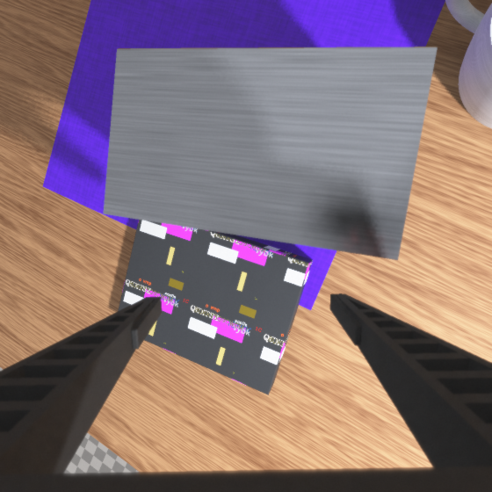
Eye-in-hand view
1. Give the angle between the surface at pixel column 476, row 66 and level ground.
~88°
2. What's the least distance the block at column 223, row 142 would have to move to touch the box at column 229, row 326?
~0.007 meters
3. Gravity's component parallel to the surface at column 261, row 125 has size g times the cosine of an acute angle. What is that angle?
~90°
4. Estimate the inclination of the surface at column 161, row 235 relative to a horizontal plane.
~0°
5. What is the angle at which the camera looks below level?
~73°
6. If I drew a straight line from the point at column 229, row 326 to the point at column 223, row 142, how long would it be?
~0.161 meters
